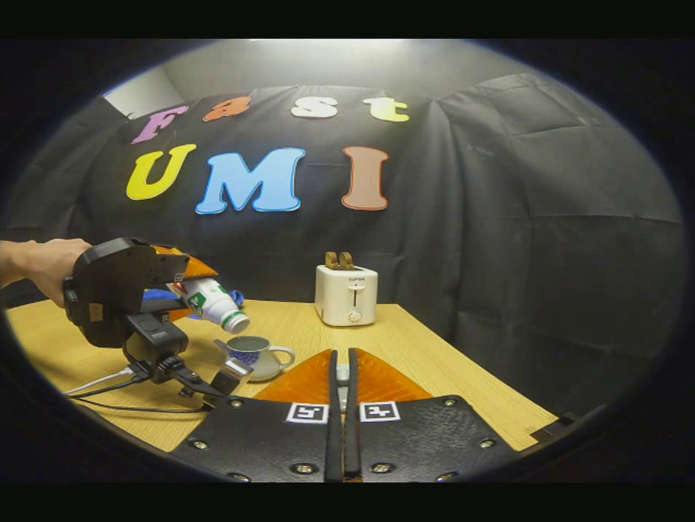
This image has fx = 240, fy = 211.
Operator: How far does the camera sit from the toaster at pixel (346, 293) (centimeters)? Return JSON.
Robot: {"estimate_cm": 48.8}
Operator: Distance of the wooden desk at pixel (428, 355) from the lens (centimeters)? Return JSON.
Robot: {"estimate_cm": 35.2}
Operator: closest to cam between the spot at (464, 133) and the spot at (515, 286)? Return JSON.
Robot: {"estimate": "spot at (515, 286)"}
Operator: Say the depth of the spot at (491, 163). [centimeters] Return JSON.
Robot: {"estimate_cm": 56.5}
